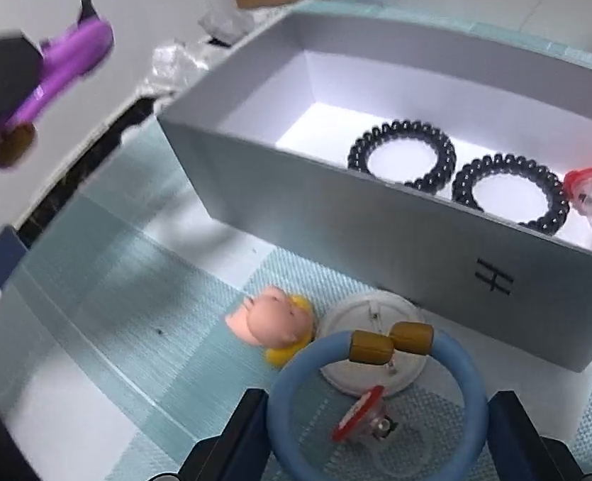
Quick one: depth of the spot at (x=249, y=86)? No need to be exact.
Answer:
about 21 centimeters
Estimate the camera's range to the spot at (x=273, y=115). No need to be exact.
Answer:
about 23 centimeters
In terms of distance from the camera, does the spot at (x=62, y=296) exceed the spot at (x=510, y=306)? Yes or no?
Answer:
yes
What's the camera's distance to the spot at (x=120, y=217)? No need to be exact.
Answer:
about 23 centimeters
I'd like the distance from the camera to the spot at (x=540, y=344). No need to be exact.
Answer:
about 13 centimeters
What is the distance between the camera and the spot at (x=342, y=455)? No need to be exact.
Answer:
about 13 centimeters
